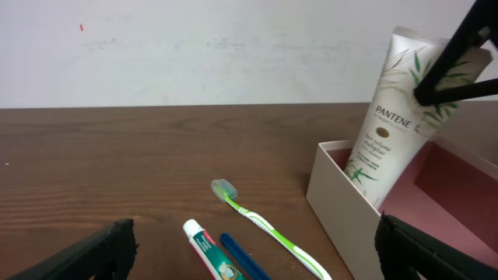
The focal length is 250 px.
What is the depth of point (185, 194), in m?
0.352
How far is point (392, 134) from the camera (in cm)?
22.3
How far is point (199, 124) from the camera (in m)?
0.531
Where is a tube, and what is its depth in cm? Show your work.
Position in the image: (203, 244)
Endpoints: (202, 260), (218, 247)
Size in pixels = sqrt((218 - 202)**2 + (260 - 247)**2) = 21 px
True size ~ 2.0 cm
Depth = focal length * true size / size in pixels = 250 * 2.0 / 21 = 23.8 cm
